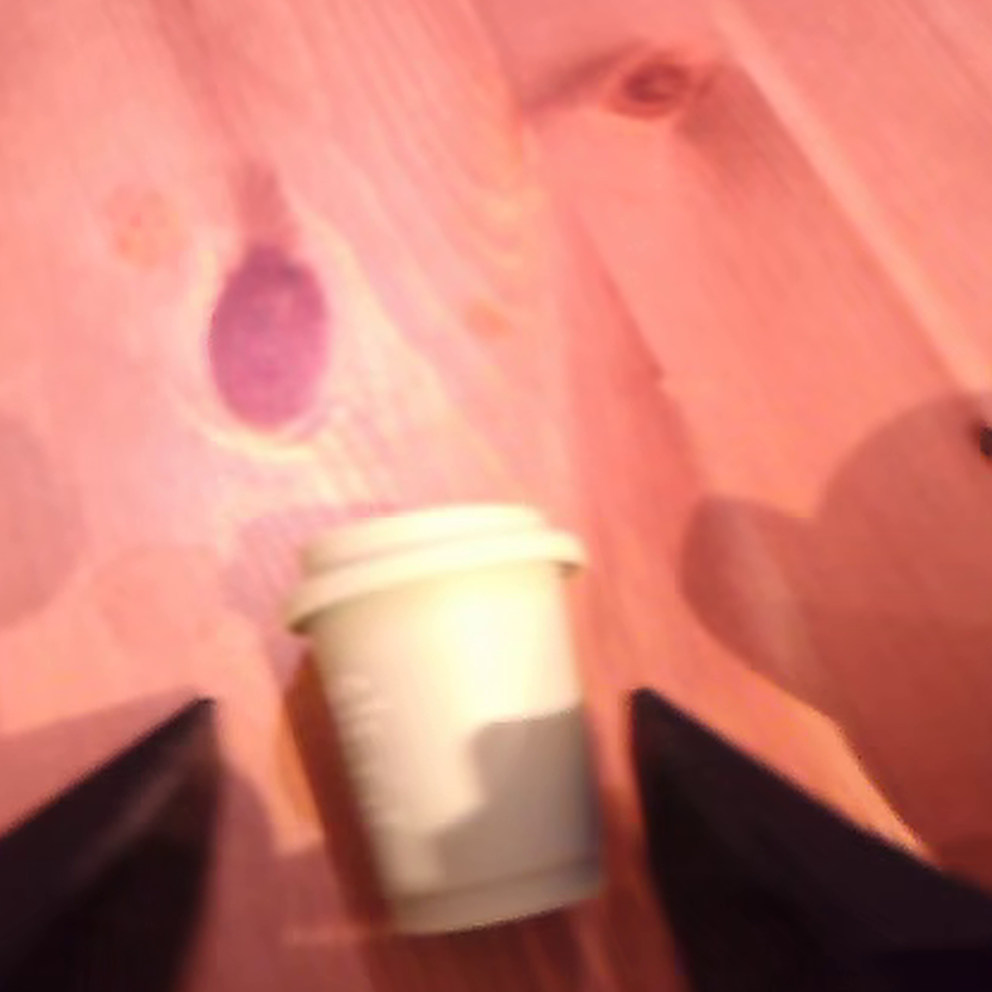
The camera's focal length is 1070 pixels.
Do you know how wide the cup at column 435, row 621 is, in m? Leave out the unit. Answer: 0.028
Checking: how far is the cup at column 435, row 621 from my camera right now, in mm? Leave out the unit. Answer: 113
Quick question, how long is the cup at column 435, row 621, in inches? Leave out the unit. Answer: 1.7
